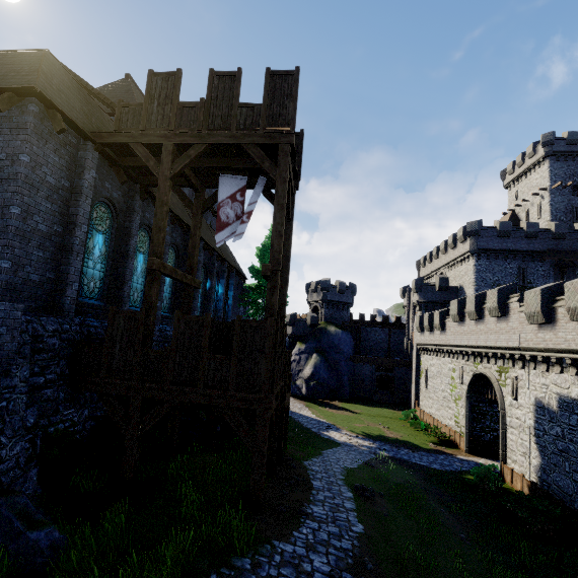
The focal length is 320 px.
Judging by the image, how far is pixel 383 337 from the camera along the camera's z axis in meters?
54.4

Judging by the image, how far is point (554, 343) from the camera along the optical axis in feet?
55.9

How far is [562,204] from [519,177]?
925 cm

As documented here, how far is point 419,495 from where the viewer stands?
1625 cm

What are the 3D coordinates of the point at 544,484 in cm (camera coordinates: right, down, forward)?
(1353, 1040, 1757)

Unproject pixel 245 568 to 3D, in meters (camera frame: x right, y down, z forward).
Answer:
(-0.88, 5.61, 6.33)

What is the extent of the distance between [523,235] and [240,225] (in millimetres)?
40873

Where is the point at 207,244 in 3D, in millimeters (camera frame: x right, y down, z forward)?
(-5781, -3089, 22668)

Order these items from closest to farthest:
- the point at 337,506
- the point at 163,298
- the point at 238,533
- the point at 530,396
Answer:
the point at 238,533, the point at 337,506, the point at 163,298, the point at 530,396

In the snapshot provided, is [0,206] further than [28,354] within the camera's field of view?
Yes

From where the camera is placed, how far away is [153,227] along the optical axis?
399 inches

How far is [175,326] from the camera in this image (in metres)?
9.55

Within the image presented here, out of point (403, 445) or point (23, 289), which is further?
point (403, 445)

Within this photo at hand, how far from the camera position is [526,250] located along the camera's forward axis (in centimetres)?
3988

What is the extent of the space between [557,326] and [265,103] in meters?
17.5

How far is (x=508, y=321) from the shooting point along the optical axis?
2103 centimetres

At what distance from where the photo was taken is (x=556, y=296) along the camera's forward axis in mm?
17511

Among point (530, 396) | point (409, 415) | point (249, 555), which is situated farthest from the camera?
point (409, 415)

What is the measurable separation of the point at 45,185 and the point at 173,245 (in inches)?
347

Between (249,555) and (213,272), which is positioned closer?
(249,555)

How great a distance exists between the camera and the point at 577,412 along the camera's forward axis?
15851 millimetres

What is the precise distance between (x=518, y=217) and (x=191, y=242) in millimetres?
57731

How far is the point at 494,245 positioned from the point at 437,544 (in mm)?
37205
